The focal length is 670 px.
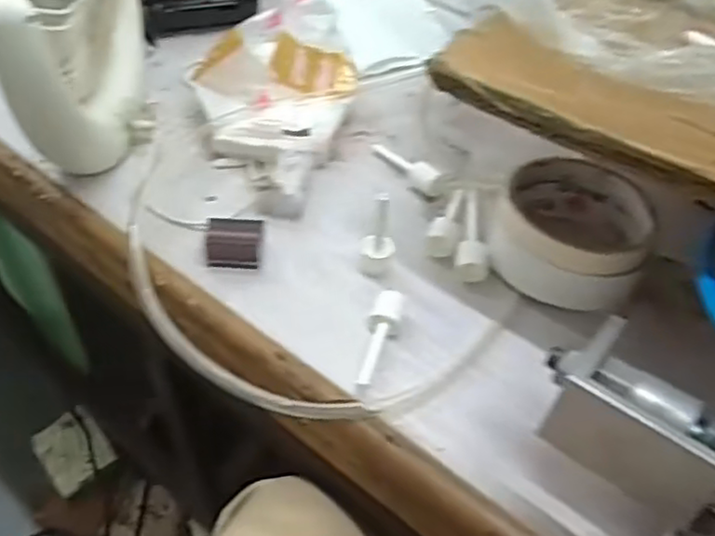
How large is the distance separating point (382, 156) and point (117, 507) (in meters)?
0.74

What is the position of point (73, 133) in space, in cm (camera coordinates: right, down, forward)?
(-19.2, -9.1, 42.4)

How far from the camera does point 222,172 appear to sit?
1.630 feet

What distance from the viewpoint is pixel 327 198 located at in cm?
48.2

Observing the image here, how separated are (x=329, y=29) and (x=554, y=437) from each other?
35.5 centimetres

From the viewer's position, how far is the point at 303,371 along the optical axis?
0.39 meters

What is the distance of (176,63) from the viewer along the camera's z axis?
58.3 cm

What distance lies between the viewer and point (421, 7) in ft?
2.15

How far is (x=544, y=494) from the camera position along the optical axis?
0.36 m

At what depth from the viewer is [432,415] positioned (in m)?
0.39

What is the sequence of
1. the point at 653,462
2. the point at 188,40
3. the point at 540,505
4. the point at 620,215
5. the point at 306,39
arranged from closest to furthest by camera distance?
the point at 653,462 < the point at 540,505 < the point at 620,215 < the point at 306,39 < the point at 188,40

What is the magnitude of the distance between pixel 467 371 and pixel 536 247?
0.08m

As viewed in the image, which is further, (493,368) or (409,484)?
(493,368)

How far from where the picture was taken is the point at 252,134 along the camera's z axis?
481mm

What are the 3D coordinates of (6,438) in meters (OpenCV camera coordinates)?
(-0.642, 0.315, 1.157)

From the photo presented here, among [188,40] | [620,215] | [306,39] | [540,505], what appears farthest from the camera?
[188,40]

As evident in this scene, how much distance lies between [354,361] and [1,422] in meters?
1.02

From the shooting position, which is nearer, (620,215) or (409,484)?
(409,484)

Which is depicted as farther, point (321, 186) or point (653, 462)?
point (321, 186)

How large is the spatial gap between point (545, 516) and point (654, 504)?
0.07 meters

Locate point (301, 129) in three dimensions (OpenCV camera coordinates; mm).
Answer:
(-41, -98, 472)

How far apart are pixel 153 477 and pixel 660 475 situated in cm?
79.9

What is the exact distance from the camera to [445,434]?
383 mm
